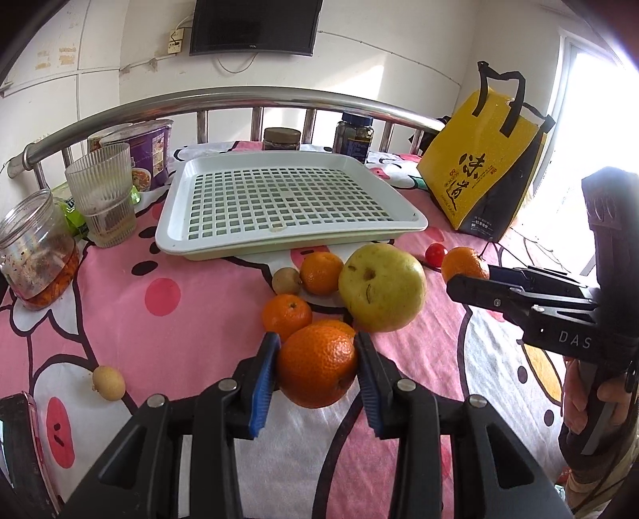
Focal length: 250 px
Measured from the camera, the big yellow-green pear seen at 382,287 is 6.5 inches away.
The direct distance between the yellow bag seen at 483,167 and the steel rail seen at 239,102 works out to 21.2 inches.
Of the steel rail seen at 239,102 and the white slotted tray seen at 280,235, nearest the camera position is the white slotted tray.
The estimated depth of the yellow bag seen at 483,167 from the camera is 11.8 inches.
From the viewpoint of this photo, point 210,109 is 17.8 inches away.
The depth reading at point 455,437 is 2.3 inches.
